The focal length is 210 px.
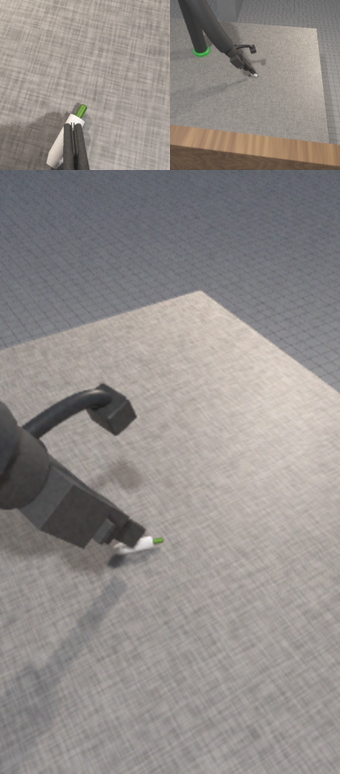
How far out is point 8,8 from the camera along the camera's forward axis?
7.05 inches

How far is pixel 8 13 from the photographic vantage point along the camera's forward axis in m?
0.178

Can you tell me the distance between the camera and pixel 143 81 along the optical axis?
0.176 metres

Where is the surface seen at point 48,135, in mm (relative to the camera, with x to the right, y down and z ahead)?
(-28, 38, 156)

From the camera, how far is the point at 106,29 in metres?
0.185

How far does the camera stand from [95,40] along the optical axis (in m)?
0.181

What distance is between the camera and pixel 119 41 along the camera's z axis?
18.3 centimetres

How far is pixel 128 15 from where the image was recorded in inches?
7.53

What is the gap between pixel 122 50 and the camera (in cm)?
18.2

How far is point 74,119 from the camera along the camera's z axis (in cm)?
14.9
